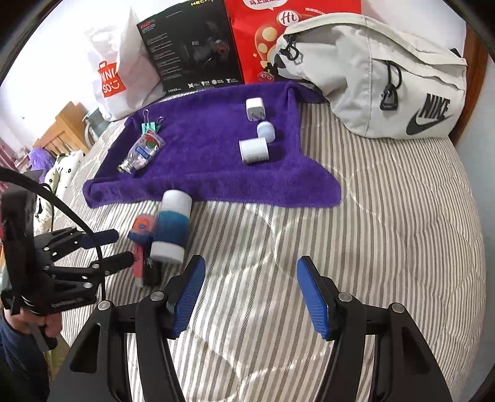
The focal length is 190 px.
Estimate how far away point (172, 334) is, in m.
0.061
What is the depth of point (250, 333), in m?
0.147
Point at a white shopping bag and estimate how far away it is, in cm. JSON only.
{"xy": [124, 74], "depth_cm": 27.8}
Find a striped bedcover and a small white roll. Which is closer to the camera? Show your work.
Striped bedcover: at (402, 237), depth ~ 16.1 cm
Small white roll: at (253, 150), depth ~ 21.0 cm
Depths: 16.1 < 21.0
Answer: striped bedcover
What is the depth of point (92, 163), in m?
0.345
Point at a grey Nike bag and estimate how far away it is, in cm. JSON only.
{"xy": [387, 81], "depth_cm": 14.3}
